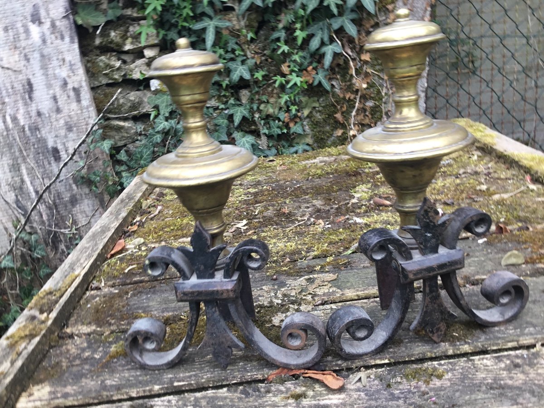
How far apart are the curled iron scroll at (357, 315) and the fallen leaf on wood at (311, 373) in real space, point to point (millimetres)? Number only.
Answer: 97
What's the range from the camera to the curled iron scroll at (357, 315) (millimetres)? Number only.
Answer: 734
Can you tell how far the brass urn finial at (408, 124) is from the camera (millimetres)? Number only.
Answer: 725
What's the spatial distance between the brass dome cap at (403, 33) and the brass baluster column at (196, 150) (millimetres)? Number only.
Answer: 294
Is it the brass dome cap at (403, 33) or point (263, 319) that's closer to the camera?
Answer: brass dome cap at (403, 33)
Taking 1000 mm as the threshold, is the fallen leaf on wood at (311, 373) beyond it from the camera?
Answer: no
